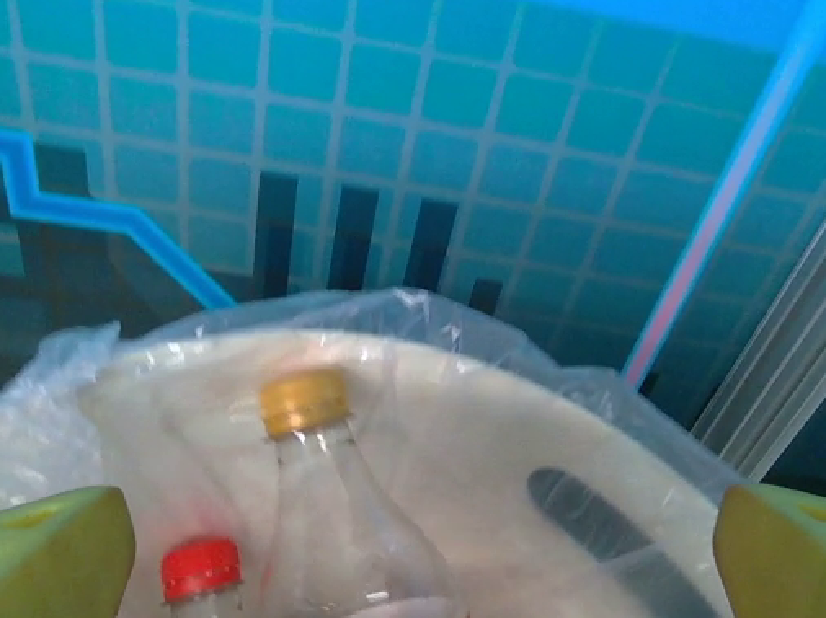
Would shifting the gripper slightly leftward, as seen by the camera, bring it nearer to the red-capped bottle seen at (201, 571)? yes
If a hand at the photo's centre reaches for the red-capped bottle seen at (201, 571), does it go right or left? left
